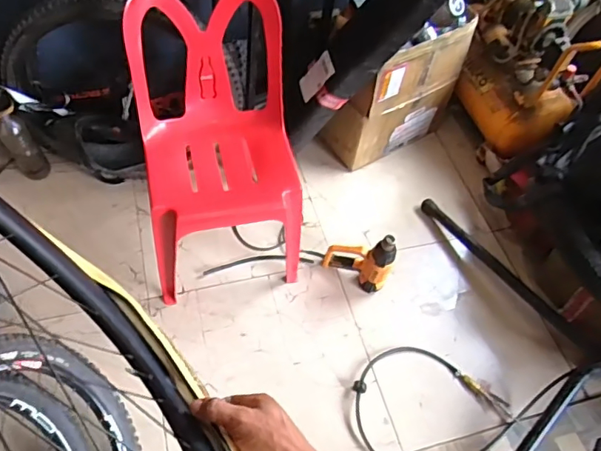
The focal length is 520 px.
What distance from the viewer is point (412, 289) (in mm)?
1722

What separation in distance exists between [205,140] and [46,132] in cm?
58.6

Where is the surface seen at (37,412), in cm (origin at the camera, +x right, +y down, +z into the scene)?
(-58.7, 41.5, 114.5)

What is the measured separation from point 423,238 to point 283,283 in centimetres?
55.9

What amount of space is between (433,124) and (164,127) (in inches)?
46.65

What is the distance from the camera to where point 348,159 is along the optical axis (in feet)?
6.26

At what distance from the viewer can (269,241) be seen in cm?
175.6

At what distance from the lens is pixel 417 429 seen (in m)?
1.44

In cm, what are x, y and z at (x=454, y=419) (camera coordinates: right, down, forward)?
(42.6, 53.6, 146.6)

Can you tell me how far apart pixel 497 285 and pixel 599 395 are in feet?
1.36

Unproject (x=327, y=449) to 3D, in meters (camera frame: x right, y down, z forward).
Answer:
(0.069, 0.586, 1.380)

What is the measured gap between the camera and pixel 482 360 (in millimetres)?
1596

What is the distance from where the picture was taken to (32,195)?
175.0 centimetres

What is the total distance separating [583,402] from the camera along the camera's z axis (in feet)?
5.04

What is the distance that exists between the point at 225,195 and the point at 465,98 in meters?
1.19

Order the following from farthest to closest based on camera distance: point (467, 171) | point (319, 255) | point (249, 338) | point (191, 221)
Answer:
point (467, 171), point (319, 255), point (249, 338), point (191, 221)

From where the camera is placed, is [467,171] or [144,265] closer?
[144,265]

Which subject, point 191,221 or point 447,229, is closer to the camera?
point 191,221

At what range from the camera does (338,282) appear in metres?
1.67

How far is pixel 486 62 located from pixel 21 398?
1.86m

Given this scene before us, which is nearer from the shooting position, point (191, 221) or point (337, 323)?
point (191, 221)

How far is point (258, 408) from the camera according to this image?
0.53 meters

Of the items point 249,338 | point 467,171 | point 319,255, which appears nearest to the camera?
point 249,338
